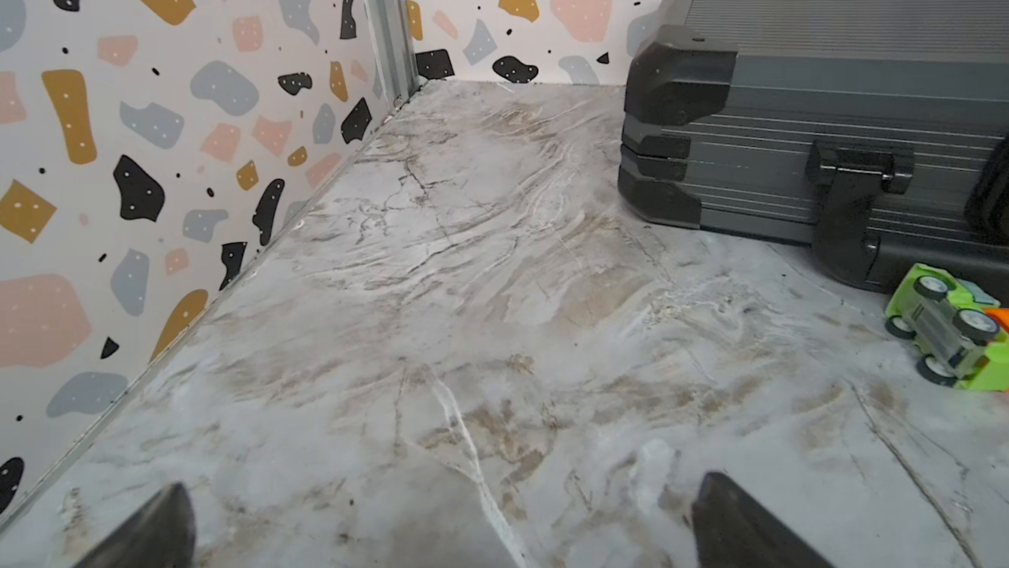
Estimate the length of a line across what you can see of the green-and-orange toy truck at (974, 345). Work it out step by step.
Actual size ≈ 3.9 cm
Edges: (954, 387), (997, 301)
Apparent size = √((997 − 954)² + (387 − 301)²) = 96 px
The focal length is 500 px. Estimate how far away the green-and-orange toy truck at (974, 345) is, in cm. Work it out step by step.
Depth = focal length × actual size ÷ apparent size = 500 × 3.9 ÷ 96 = 20.3 cm
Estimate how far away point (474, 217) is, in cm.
34.3
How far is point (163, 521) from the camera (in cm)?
8.4
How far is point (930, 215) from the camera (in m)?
0.23
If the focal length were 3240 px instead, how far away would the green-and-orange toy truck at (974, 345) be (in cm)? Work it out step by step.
Depth = focal length × actual size ÷ apparent size = 3240 × 3.9 ÷ 96 = 131.6 cm
